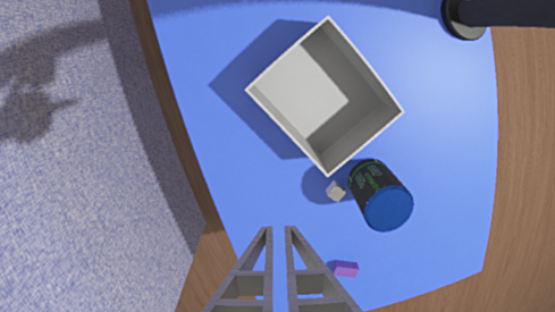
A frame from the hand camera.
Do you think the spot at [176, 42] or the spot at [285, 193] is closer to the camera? The spot at [176, 42].
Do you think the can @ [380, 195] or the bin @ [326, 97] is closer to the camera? The can.
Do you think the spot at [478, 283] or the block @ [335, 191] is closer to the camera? The block @ [335, 191].
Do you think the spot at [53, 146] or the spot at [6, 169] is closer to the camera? The spot at [6, 169].
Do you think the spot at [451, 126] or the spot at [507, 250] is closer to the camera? The spot at [451, 126].
